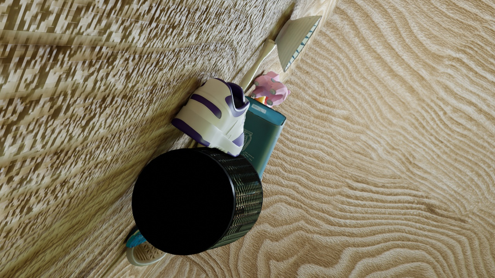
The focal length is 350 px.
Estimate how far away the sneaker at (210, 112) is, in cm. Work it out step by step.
Edges: (171, 120), (243, 146)
Actual size parallel to the image plane ~ 13.3 cm
Size in the image = sqrt((243 - 171)**2 + (146 - 120)**2) = 77 px
Distance from the camera = focal length * actual size / size in the image = 350 * 13.3 / 77 = 60.5 cm
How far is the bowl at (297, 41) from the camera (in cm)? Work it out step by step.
Edges: (321, 15), (284, 72)
Actual size parallel to the image plane ~ 18.2 cm
Size in the image = sqrt((321 - 284)**2 + (72 - 15)**2) = 68 px
Distance from the camera = focal length * actual size / size in the image = 350 * 18.2 / 68 = 93.7 cm
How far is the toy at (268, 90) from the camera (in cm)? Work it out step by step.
Edges: (250, 95), (279, 75)
Actual size parallel to the image plane ~ 11.1 cm
Size in the image = sqrt((279 - 250)**2 + (95 - 75)**2) = 35 px
Distance from the camera = focal length * actual size / size in the image = 350 * 11.1 / 35 = 111.0 cm
